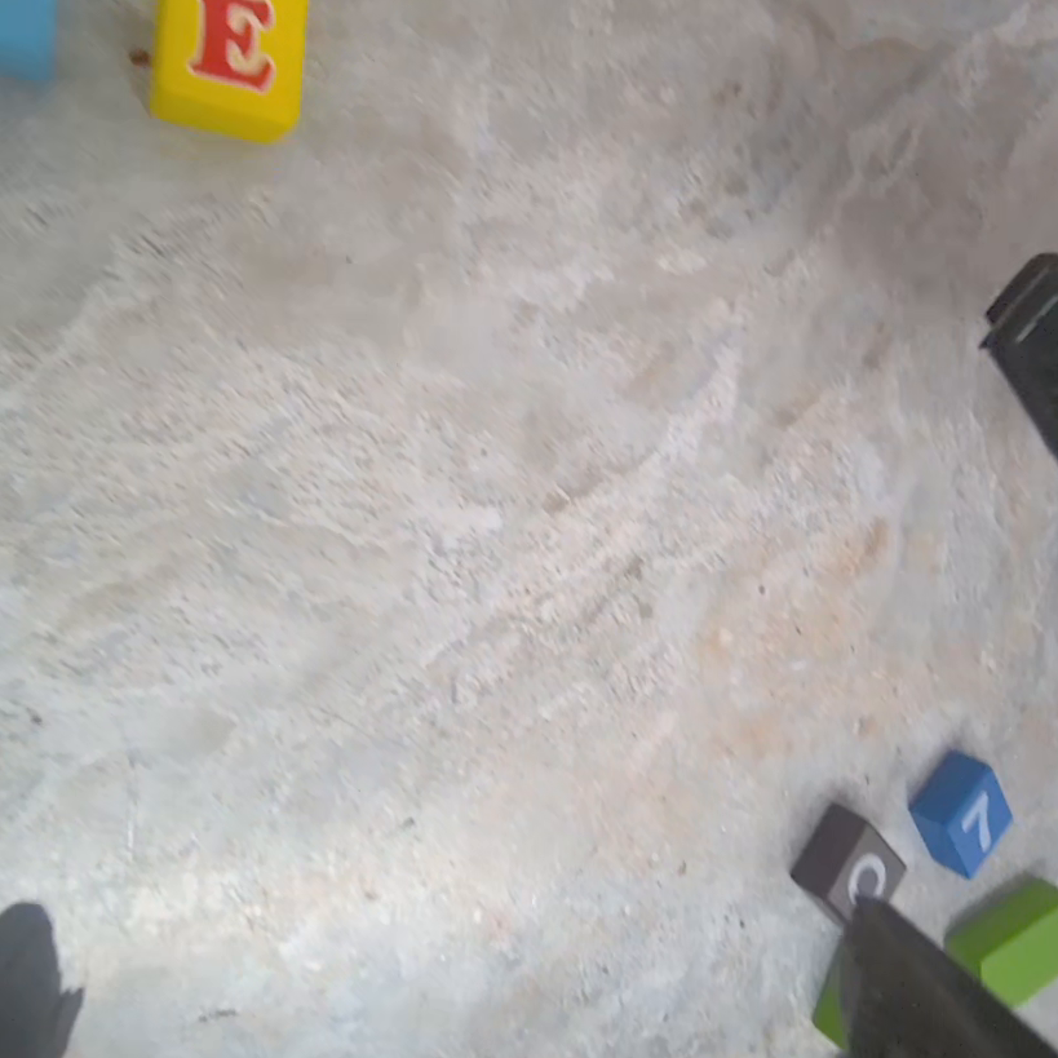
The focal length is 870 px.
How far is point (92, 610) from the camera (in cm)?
18.9
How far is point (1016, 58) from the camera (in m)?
0.310
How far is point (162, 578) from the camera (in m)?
0.195
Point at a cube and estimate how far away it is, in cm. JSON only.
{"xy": [960, 809], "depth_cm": 30.6}
